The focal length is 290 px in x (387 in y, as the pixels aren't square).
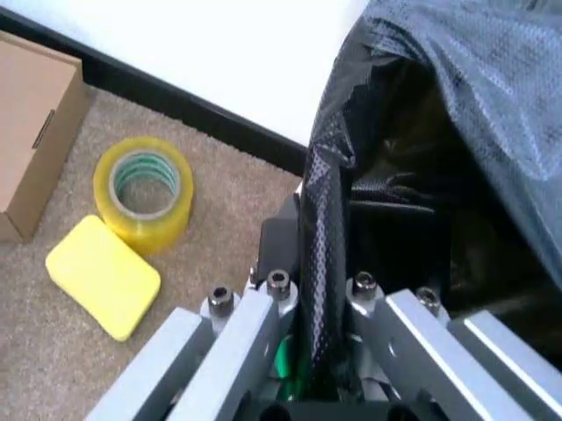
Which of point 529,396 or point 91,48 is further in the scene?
point 91,48

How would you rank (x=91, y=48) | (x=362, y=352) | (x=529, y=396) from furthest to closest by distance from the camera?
1. (x=91, y=48)
2. (x=362, y=352)
3. (x=529, y=396)

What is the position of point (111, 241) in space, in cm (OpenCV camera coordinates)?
(-20.1, 2.6, 33.5)

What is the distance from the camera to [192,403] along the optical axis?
57 mm

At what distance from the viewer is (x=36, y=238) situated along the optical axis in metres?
0.34

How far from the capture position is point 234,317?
7.7 centimetres

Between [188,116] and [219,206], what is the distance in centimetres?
12.7

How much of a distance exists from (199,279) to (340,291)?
1.076 feet

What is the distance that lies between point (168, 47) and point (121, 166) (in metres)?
0.14

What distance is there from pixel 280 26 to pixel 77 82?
28.7cm

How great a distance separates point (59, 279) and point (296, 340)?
0.33m

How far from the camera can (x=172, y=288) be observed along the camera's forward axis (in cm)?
36.7

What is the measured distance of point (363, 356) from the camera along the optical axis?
0.09 metres

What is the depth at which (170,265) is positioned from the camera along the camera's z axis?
379 mm

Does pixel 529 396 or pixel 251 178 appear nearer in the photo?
pixel 529 396

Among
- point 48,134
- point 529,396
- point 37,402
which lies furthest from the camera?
point 48,134

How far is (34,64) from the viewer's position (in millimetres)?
361

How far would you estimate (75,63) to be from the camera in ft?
1.27

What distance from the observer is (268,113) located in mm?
450

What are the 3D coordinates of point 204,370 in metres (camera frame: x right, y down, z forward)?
(-0.017, 0.027, 0.063)

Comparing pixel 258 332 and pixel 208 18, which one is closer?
pixel 258 332

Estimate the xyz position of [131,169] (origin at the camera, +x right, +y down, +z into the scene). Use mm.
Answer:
(-205, -44, 390)

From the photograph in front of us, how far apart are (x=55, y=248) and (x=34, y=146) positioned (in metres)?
0.09
